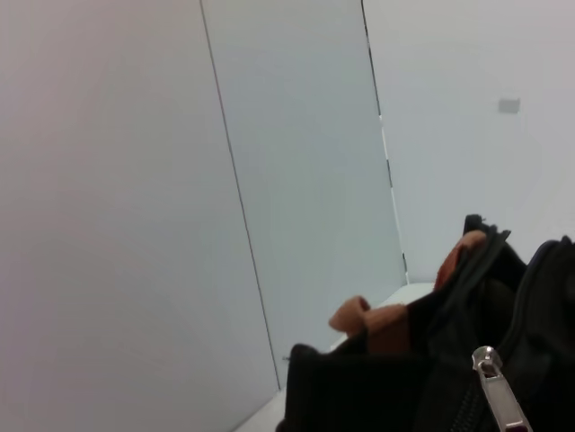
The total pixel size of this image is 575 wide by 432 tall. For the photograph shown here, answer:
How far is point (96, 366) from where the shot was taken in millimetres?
429

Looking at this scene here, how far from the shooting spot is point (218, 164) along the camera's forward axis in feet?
1.868

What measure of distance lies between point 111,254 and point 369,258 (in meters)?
0.479

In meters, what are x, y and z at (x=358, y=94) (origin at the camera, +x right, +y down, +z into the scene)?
(0.122, -0.196, 0.863)

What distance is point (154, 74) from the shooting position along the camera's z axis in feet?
1.657

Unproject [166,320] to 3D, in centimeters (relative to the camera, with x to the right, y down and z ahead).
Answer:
(-10.3, 9.2, 49.2)

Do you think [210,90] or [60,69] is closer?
[60,69]

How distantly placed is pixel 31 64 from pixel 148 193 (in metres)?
0.138

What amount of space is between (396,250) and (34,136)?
65.5cm

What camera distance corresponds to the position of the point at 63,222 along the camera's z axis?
41.7cm

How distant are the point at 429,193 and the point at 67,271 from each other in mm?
638

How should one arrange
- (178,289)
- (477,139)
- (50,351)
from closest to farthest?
1. (50,351)
2. (178,289)
3. (477,139)

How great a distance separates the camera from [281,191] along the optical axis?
661mm

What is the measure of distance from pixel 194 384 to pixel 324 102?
1.420ft

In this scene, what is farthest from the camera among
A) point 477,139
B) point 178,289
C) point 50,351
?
point 477,139

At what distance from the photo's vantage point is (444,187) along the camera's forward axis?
888 millimetres

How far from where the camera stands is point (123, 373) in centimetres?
44.9

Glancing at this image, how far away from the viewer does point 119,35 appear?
476 mm

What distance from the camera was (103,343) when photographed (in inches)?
17.20

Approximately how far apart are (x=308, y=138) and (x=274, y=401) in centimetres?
33.4

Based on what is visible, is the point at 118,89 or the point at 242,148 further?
the point at 242,148

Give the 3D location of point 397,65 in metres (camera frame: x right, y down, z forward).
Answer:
(0.187, -0.248, 0.890)

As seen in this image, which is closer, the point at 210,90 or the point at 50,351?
the point at 50,351
